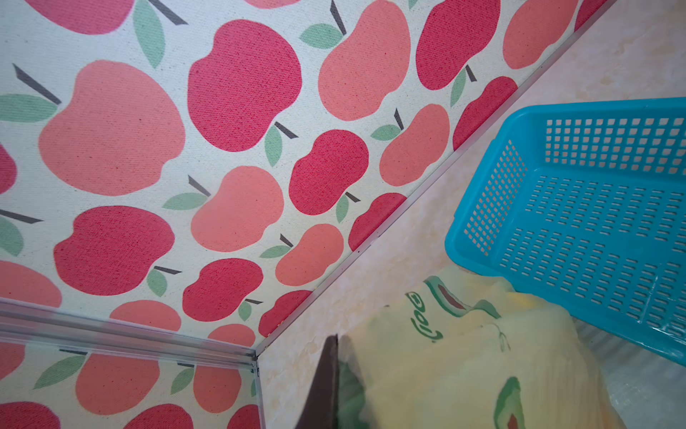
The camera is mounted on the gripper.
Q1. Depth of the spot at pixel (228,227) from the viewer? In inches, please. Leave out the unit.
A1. 18.3

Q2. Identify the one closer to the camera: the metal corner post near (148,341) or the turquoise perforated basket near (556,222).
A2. turquoise perforated basket

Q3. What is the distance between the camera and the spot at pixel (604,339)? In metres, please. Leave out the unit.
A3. 0.289

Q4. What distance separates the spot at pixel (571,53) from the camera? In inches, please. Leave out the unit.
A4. 19.0

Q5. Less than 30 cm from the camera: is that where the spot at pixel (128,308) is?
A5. no

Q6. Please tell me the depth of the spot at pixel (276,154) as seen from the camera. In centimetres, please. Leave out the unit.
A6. 42.9

